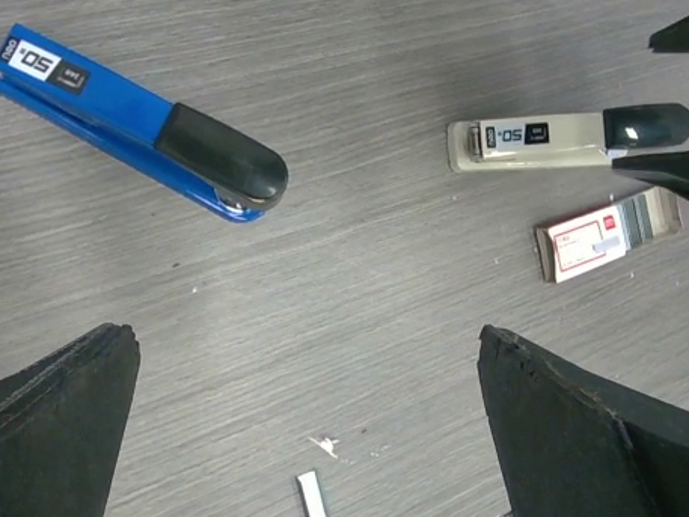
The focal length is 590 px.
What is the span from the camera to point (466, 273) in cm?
40.0

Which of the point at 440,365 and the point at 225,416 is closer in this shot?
the point at 225,416

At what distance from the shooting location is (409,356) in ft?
1.26

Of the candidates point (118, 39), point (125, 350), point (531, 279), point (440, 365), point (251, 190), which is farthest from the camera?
point (531, 279)

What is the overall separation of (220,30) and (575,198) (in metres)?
0.27

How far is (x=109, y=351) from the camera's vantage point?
127 millimetres

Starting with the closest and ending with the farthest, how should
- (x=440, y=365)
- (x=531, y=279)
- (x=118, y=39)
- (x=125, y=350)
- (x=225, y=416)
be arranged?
(x=125, y=350)
(x=118, y=39)
(x=225, y=416)
(x=440, y=365)
(x=531, y=279)

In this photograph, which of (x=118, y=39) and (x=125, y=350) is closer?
(x=125, y=350)

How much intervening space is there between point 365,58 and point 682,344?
34.3 centimetres

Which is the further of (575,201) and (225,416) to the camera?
(575,201)

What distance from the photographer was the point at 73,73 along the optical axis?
0.866 ft

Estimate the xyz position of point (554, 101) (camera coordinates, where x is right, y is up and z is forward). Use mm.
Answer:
(148, 111, 426)

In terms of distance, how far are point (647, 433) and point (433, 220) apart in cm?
31.3

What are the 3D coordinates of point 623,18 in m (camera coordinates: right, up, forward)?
(0.209, 0.180, 0.451)

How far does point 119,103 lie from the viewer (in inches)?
10.54

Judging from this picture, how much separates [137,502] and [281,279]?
14.7 cm

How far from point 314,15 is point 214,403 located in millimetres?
235

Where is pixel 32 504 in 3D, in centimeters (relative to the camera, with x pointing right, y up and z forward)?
(-5.0, -3.9, 9.1)

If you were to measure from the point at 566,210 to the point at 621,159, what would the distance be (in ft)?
0.36

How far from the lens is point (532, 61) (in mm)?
418

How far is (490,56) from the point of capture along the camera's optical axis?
15.90 inches

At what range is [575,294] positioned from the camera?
17.23 inches

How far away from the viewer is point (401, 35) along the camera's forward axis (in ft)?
1.24
